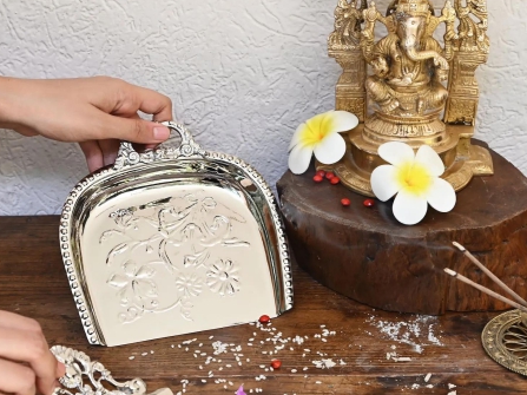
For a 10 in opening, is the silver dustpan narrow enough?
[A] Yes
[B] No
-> [A]
